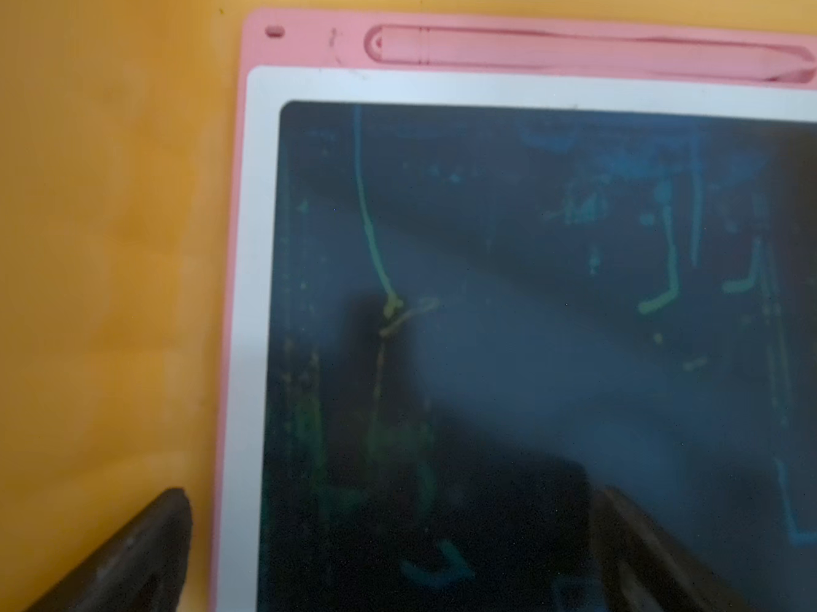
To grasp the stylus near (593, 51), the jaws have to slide right.
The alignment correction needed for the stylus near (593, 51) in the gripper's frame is 5.3 cm right and 8.9 cm up.
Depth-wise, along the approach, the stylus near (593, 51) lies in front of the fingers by 6.1 cm.
